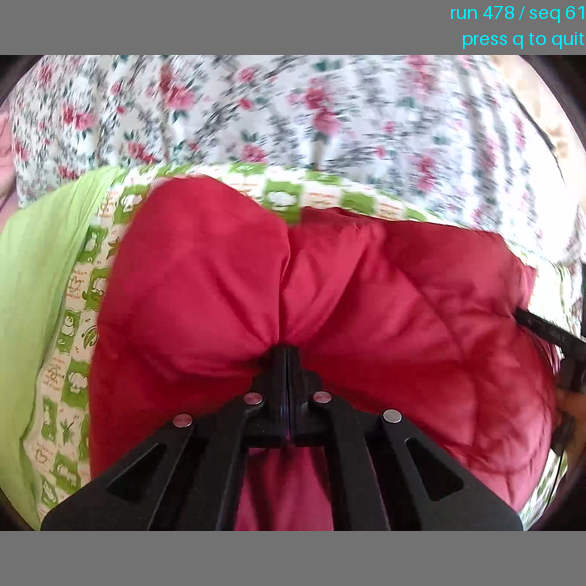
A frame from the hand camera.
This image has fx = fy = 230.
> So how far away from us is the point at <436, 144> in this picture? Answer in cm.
16.8
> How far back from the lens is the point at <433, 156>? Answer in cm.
18.2
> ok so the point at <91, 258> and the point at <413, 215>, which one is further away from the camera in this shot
point at <413, 215>
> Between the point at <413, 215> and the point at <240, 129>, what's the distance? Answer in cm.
21.7
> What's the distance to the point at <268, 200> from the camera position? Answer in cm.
20.4
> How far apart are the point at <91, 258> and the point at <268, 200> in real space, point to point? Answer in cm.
19.8
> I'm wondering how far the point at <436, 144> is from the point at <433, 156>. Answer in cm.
1.7
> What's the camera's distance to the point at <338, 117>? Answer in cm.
16.5
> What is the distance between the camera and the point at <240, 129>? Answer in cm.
17.9
